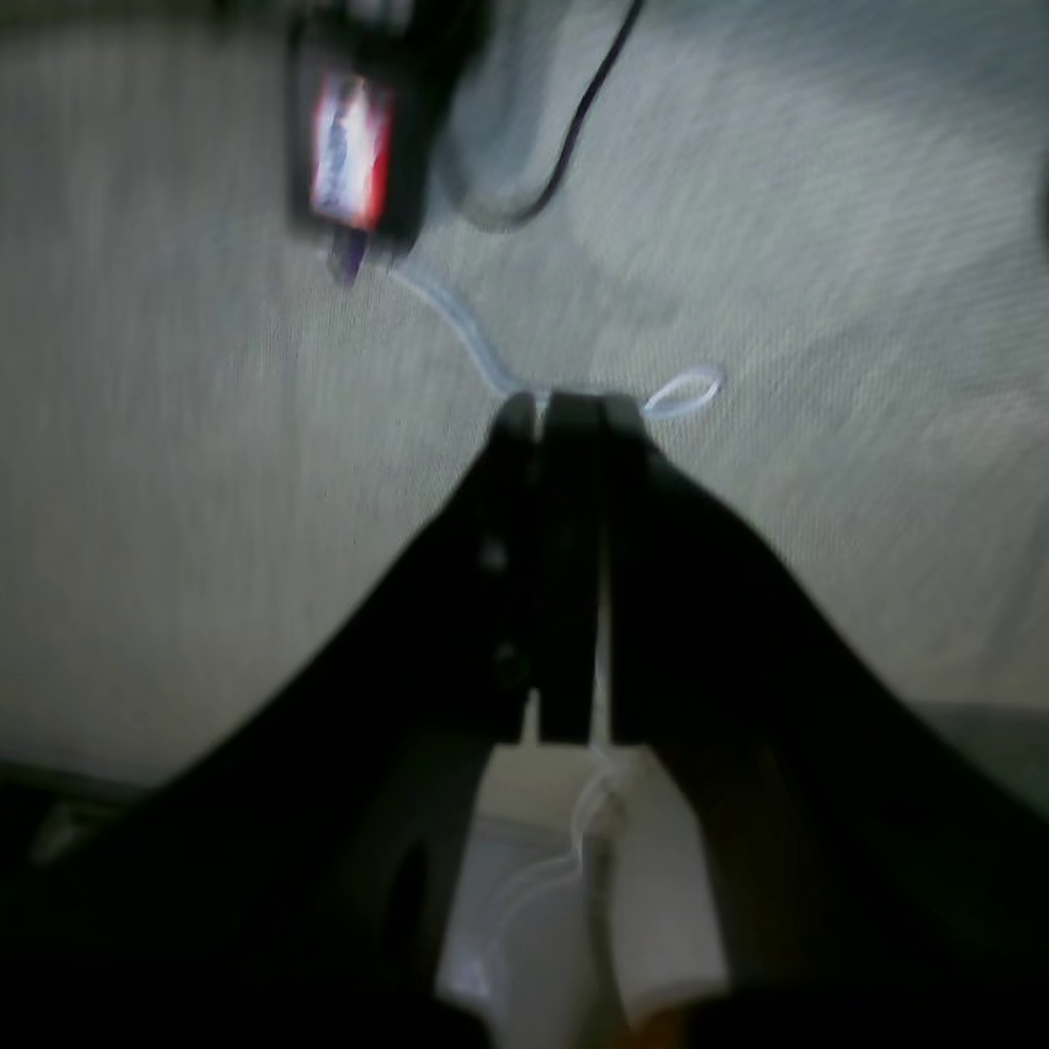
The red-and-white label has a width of 2.1 in.
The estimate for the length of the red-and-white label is 3.9 in.
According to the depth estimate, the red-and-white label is 21.3 in from the camera.
